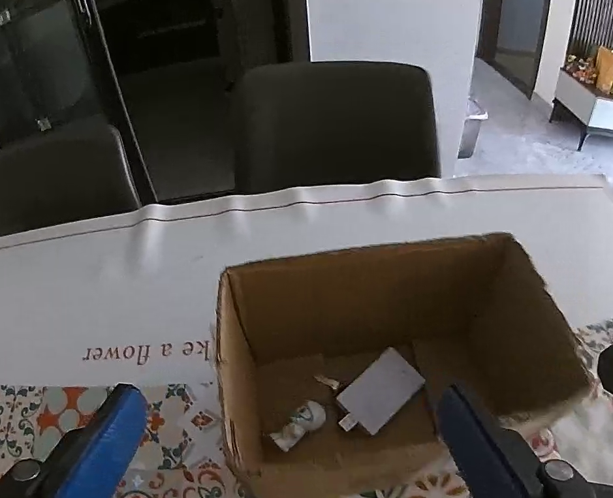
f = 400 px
range to the spot at pixel 121,27 (meters): 2.679
the spot at pixel 307,235 camera range (meters): 0.532
depth of the spot at pixel 580,76 (meters): 1.874
the spot at pixel 190,207 camera distance (meters): 0.585
camera range to the spot at pixel 368,259 (meters): 0.297
range to the spot at pixel 487,485 (meters): 0.078
depth at the spot at pixel 40,117 (meters): 1.358
